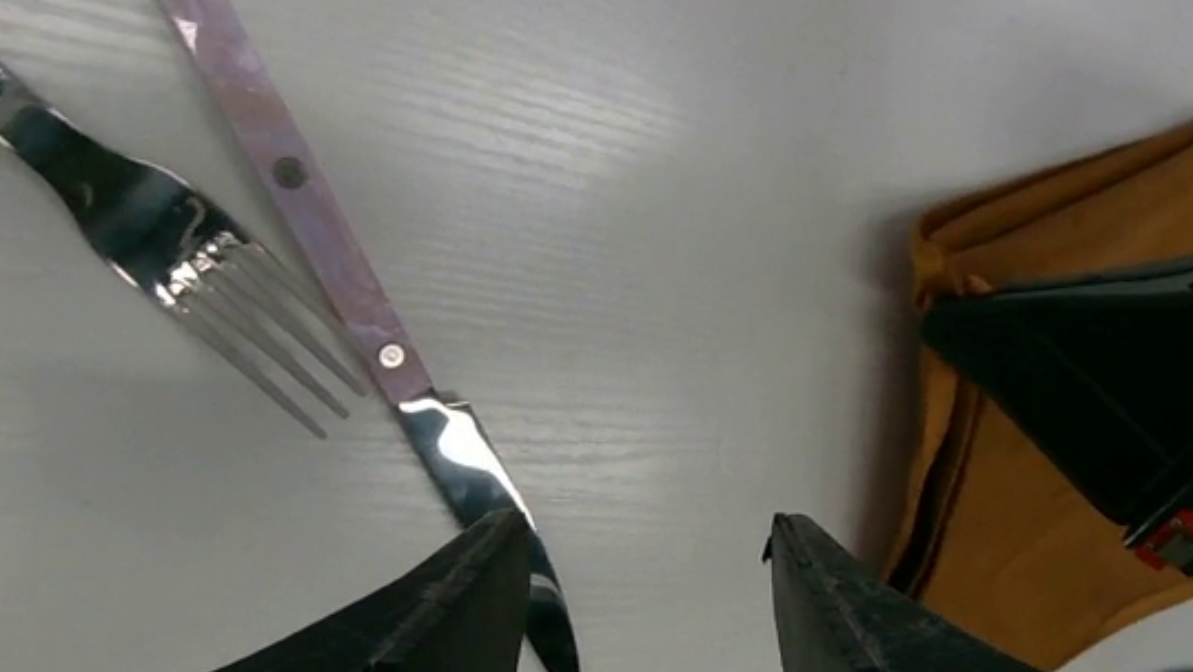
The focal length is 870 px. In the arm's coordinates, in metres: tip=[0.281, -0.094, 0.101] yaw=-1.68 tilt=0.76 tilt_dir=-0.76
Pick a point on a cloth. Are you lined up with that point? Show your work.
Cloth: pixel (1010, 553)
Going straight down, the gripper lands at: (480, 398)
Error right in the image: about 0.224 m
Error up in the image: about -0.103 m
Image right, in the arm's axes = (cos(yaw), sin(yaw)) = (cos(-1.68), sin(-1.68)) = (-0.109, -0.994)
Image up, in the arm's axes = (-sin(yaw), cos(yaw)) = (0.994, -0.109)
Move = error right * image right + error up * image up = 0.224 * (-0.109, -0.994) + (-0.103) * (0.994, -0.109) = (-0.127, -0.211) m
New position = tip + move = (0.281, -0.094) + (-0.127, -0.211) = (0.154, -0.305) m
Distance to move = sqrt((-0.127)^2 + (-0.211)^2) = 0.246 m
Lined up (within 0.02 m)? 0.246 >= 0.02, so no
